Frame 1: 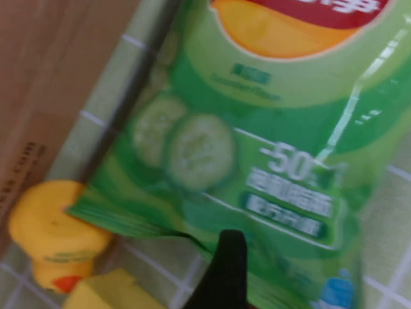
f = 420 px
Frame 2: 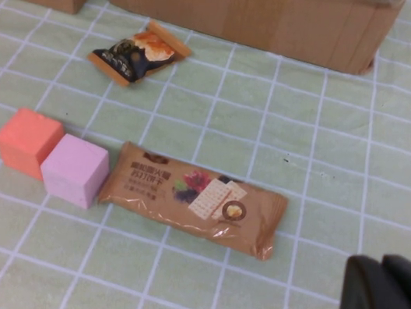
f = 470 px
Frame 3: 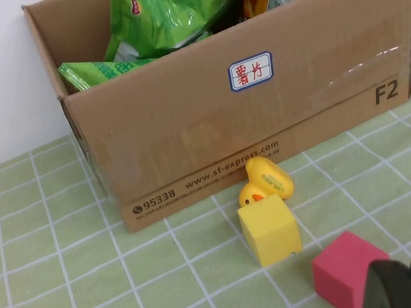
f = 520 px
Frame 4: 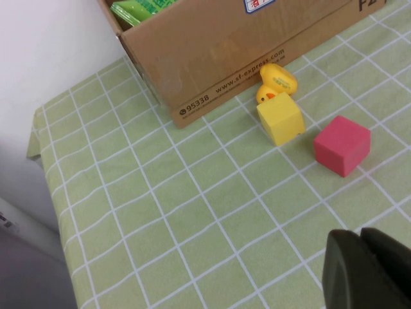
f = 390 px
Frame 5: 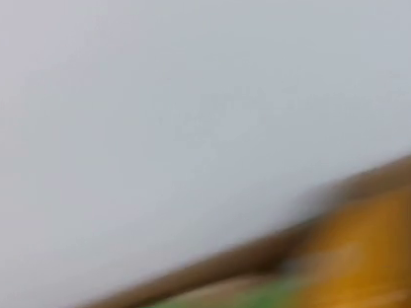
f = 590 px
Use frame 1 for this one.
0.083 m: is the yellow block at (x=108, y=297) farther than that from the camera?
Yes
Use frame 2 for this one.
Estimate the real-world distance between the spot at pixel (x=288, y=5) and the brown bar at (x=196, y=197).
About 0.204 m
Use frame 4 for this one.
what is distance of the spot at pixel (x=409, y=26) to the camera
About 0.479 m
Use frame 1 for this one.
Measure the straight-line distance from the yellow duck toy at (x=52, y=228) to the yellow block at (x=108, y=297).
About 0.042 m
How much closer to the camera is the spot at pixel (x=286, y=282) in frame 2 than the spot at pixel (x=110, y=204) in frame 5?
0.098 m
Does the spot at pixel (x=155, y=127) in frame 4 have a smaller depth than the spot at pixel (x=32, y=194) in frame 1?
No
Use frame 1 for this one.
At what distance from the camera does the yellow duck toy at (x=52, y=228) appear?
About 0.199 m
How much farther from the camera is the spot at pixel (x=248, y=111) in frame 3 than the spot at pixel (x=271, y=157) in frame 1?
0.279 m
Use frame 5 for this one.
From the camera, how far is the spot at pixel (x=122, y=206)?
About 0.443 m
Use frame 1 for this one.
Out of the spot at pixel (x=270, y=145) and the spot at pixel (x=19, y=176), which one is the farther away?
The spot at pixel (x=19, y=176)
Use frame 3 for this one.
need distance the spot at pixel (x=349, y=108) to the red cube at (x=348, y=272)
About 0.196 m
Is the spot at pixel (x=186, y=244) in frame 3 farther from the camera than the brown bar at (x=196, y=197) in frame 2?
Yes
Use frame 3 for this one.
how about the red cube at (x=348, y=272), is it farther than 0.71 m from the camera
No
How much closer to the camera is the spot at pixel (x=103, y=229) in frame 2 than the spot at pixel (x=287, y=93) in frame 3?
0.103 m
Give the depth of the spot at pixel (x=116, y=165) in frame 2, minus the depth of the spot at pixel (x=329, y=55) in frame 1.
0.212 m
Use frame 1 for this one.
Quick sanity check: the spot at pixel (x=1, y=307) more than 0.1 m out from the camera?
Yes
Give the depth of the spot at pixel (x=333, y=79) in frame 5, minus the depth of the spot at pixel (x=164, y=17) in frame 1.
0.146 m
